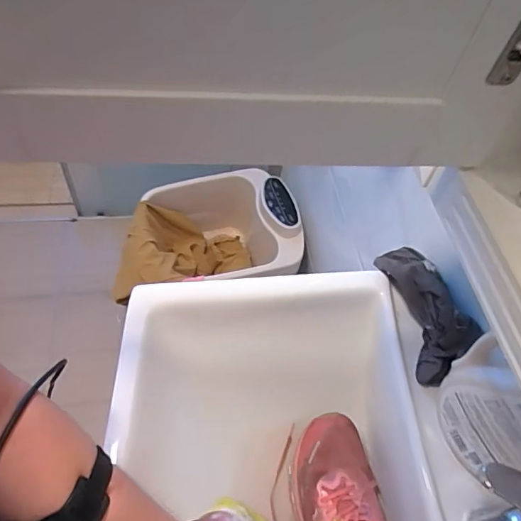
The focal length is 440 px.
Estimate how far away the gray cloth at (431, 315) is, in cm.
62.9
